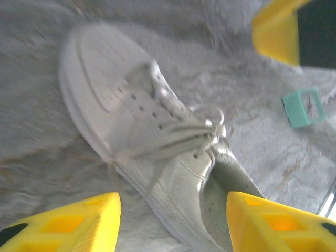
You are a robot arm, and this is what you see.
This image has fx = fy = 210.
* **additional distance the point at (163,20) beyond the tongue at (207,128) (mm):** 146
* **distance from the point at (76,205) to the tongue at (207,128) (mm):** 110
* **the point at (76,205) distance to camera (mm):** 77
